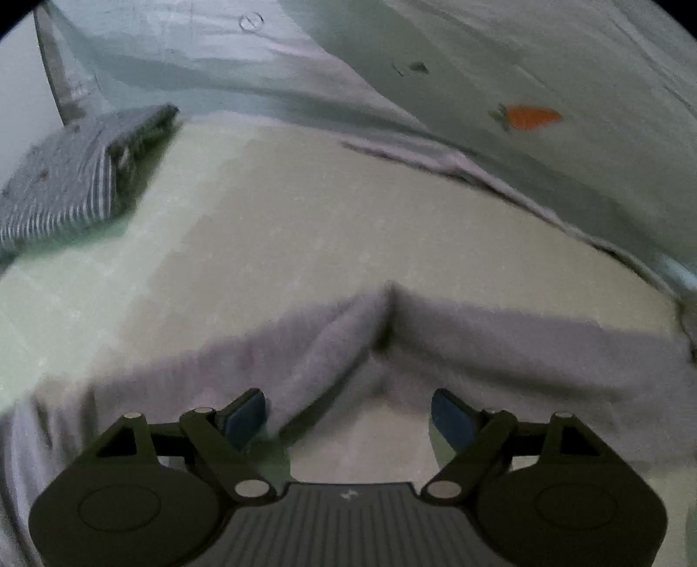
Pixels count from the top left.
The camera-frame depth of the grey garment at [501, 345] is seventeen centimetres.
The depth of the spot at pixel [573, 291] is twenty-seven centimetres.
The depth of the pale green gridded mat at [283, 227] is twenty-six centimetres.
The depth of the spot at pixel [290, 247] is twenty-five centimetres.
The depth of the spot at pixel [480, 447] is seven centimetres.
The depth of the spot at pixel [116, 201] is twenty-two centimetres.
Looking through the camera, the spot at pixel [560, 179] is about thirty centimetres away.
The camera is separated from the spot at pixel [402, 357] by eighteen centimetres.
